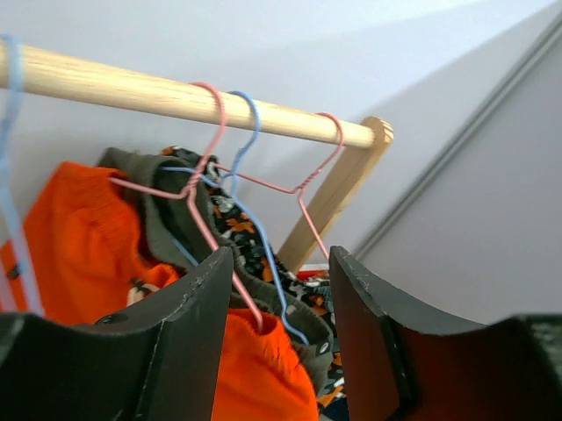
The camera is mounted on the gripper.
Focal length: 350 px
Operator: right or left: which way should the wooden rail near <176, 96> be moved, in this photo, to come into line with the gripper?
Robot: right
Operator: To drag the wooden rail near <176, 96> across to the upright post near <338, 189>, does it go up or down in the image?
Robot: down
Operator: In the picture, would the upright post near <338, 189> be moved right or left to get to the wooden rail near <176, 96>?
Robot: left
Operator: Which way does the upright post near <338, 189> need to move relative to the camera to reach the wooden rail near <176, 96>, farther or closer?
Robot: closer
